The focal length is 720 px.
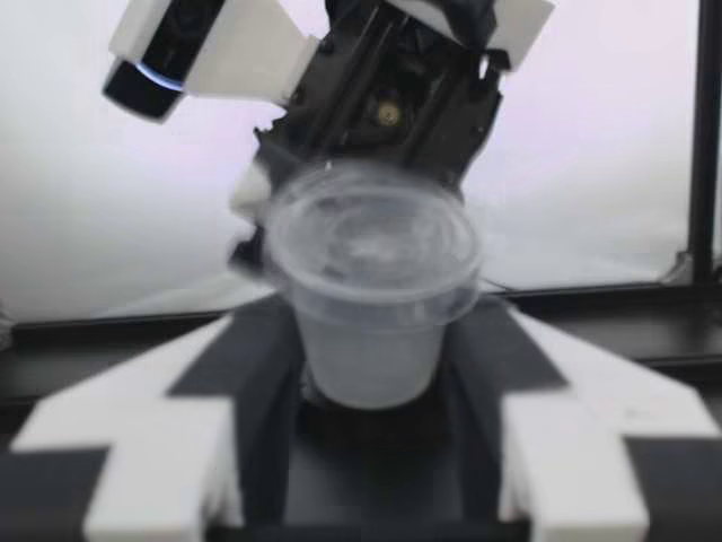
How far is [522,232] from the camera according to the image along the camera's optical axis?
866 millimetres

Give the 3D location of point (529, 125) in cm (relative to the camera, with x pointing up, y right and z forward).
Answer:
(15.7, 16.3, 80.2)

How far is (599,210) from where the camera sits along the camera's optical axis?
2.779 feet

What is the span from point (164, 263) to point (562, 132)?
0.495 m

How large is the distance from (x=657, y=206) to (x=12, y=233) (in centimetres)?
74.4

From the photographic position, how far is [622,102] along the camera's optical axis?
2.579 feet

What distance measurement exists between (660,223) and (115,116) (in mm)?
634

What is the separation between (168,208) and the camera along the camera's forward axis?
2.808ft

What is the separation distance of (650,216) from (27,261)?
2.395 feet

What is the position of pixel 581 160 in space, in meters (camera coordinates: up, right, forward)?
(0.121, 0.226, 0.820)

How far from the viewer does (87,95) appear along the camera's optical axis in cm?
78.8

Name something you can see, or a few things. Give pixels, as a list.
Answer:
- cup [372,306]

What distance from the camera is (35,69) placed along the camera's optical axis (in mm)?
765

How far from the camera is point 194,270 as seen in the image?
2.918 ft

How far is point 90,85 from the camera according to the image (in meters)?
0.782
